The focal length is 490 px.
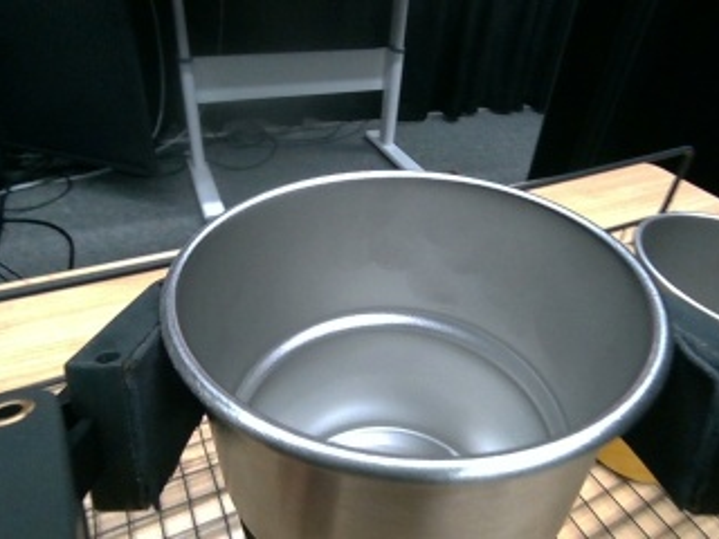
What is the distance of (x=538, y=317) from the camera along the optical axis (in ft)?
0.328

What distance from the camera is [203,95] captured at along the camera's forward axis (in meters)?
1.545

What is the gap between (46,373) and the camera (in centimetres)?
26.8

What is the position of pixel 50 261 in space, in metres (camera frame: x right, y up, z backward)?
(-0.833, 0.021, -1.285)

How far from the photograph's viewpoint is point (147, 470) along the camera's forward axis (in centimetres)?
6.8

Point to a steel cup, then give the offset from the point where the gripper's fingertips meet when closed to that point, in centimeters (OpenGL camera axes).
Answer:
[414, 360], offset (0.8, -1.7, -1.8)

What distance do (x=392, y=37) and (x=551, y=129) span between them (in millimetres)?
655

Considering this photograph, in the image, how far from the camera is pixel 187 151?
1799 mm

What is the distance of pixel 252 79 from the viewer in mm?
1576

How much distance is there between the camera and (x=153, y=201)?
154.0 cm

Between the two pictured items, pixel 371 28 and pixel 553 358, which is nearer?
pixel 553 358

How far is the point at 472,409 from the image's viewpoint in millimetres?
122

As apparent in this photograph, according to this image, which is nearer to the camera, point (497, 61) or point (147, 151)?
point (147, 151)

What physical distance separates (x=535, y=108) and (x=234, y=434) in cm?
267.6

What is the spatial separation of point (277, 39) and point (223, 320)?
1892mm

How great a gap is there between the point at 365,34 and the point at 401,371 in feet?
6.497

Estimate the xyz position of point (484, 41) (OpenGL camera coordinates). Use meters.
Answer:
(0.551, 1.011, -2.170)

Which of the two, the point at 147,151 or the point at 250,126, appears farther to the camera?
the point at 250,126
